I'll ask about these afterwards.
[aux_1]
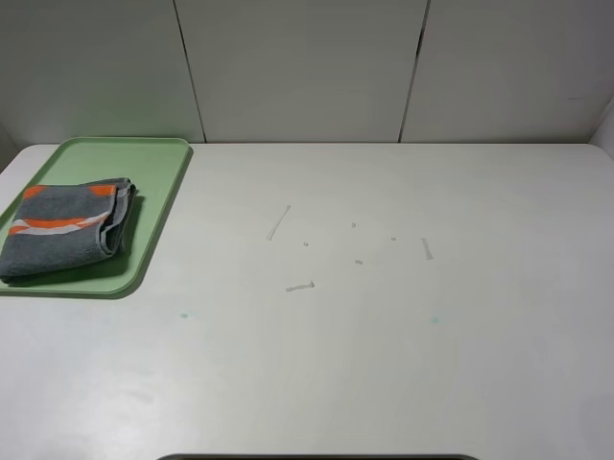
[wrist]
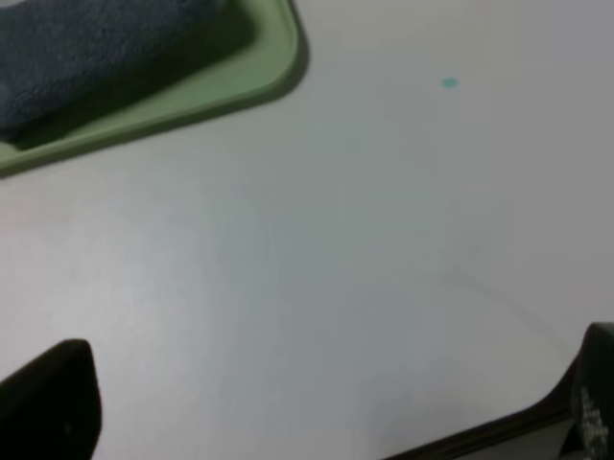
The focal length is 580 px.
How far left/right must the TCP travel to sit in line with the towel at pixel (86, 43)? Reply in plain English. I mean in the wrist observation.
Laterally, the towel at pixel (86, 43) lies away from the gripper tips by 12.5 centimeters left.
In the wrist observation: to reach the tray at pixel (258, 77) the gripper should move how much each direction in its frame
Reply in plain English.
The fingertips will meet the tray at pixel (258, 77) after a gripper-frame move of 3.5 centimeters left, 2.4 centimeters up and 26.4 centimeters forward.
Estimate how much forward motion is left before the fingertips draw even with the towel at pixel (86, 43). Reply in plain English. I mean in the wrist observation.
In the gripper's forward direction, the gap from the tips to the towel at pixel (86, 43) measures 23.4 centimeters.
